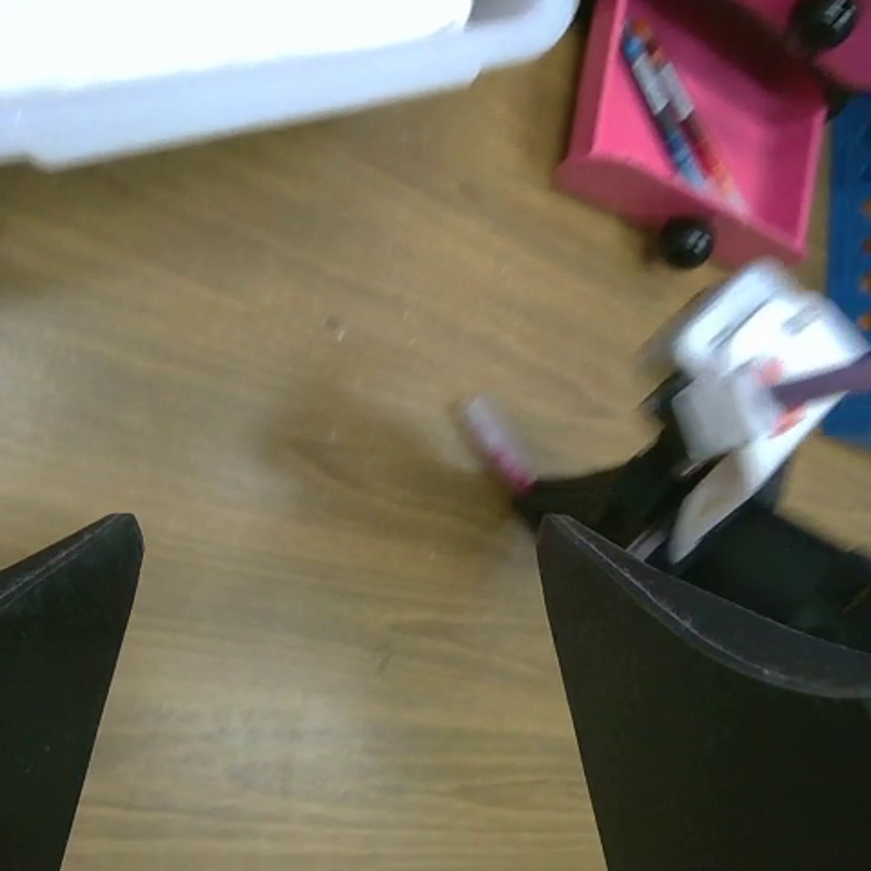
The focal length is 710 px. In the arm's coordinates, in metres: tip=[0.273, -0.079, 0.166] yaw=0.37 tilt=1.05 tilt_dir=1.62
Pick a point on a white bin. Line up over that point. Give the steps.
White bin: at (82, 126)
Where the gripper would land: (169, 524)
Gap right in the picture ≈ -0.049 m
Gap up in the picture ≈ 0.101 m
Picture right, in the arm's axes = (cos(yaw), sin(yaw)) = (cos(0.37), sin(0.37)) = (0.932, 0.362)
Picture up, in the arm's axes = (-sin(yaw), cos(yaw)) = (-0.362, 0.932)
Move = gap right * picture right + gap up * picture up = -0.049 * (0.932, 0.362) + 0.101 * (-0.362, 0.932) = (-0.082, 0.076) m
Goal = tip + move = (0.273, -0.079) + (-0.082, 0.076) = (0.191, -0.003) m
Length of the move = sqrt((-0.082)^2 + 0.076^2) = 0.112 m
Lined up already (within 0.02 m)? 0.112 >= 0.02, so no
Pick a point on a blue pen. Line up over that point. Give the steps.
Blue pen: at (636, 53)
Where the gripper would land: (169, 524)
Gap right in the picture ≈ 0.240 m
Gap up in the picture ≈ 0.256 m
Picture right, in the arm's axes = (cos(yaw), sin(yaw)) = (cos(0.37), sin(0.37)) = (0.932, 0.362)
Picture up, in the arm's axes = (-sin(yaw), cos(yaw)) = (-0.362, 0.932)
Move = gap right * picture right + gap up * picture up = 0.240 * (0.932, 0.362) + 0.256 * (-0.362, 0.932) = (0.131, 0.325) m
Goal = tip + move = (0.273, -0.079) + (0.131, 0.325) = (0.404, 0.246) m
Length of the move = sqrt(0.131^2 + 0.325^2) = 0.350 m
Lined up already (within 0.02 m)? 0.350 >= 0.02, so no
